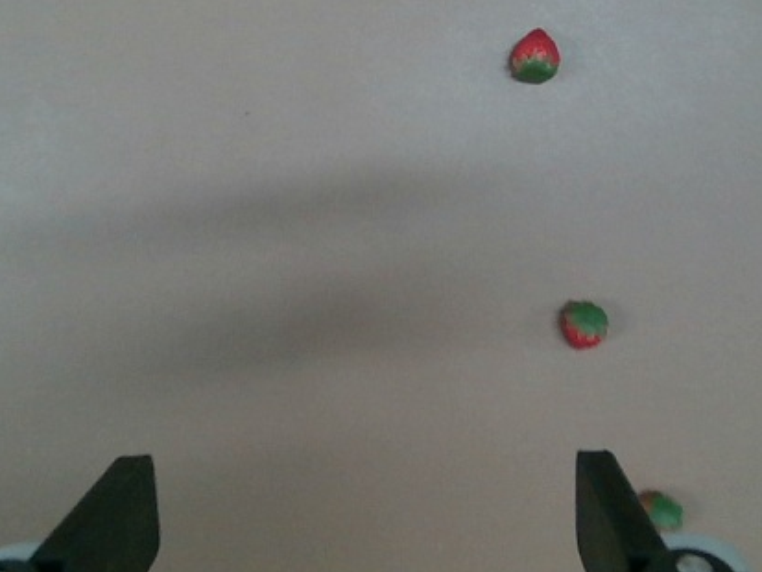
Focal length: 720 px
1. Edge to edge, how wide is the strawberry at pixel (534, 63) in centimetres? Round it.
3 cm
2. Tell me the distance from the camera to the strawberry at pixel (534, 63). (Unit: centimetres) Round it.
48 cm
